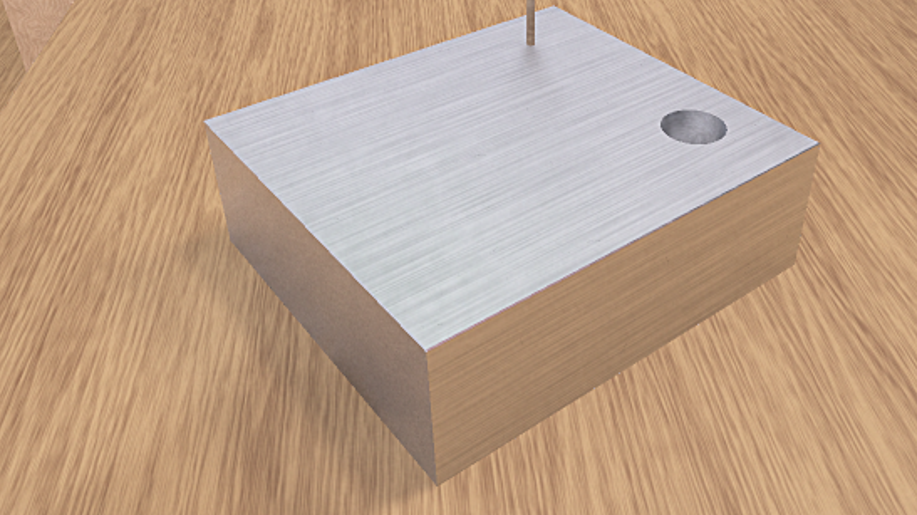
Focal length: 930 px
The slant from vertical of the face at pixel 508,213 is 90°.
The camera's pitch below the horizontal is 39°.
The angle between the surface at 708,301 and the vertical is 0°.
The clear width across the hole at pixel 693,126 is 27 millimeters.
